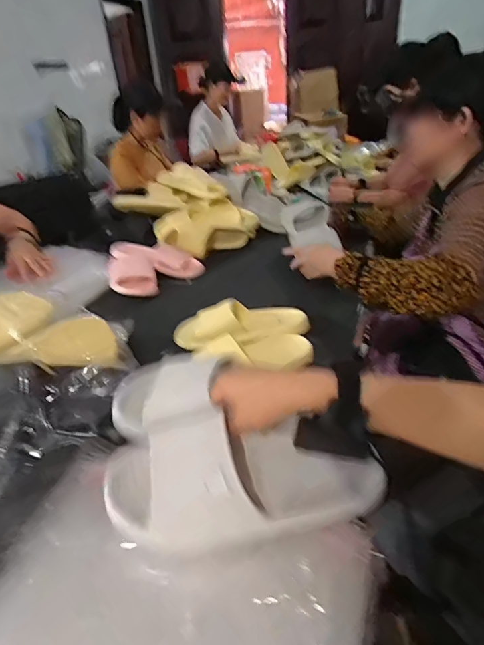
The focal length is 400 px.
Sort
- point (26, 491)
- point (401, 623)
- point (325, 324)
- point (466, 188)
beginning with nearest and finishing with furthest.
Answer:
point (26, 491) → point (401, 623) → point (466, 188) → point (325, 324)

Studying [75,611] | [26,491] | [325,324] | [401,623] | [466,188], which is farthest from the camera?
[325,324]

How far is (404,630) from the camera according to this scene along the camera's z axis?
27.01 inches

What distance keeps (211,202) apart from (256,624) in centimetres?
110.2

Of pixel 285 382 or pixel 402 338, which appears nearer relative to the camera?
pixel 285 382

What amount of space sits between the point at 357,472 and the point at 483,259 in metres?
0.532

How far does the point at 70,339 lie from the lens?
608 mm

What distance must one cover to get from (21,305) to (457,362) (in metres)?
1.000

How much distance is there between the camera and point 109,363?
634 millimetres

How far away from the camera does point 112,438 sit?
0.476 m

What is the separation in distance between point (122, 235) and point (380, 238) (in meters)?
0.843

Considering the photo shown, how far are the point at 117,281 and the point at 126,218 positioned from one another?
1.474ft

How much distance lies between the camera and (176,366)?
0.468 meters

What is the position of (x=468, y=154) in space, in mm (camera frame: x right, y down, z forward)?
(511, -378, 898)

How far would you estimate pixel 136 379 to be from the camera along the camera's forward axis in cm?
46.9

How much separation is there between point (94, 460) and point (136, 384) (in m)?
0.095

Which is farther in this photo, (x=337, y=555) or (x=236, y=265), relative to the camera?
(x=236, y=265)

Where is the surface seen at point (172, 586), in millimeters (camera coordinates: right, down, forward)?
(-63, 236, 355)

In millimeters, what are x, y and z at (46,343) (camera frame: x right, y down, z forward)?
(-287, 31, 584)

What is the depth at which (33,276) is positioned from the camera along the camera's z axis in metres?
1.060

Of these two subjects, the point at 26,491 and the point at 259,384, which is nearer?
the point at 259,384

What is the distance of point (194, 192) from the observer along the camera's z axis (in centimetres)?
127.1

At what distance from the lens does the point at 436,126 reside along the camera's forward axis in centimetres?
91.9
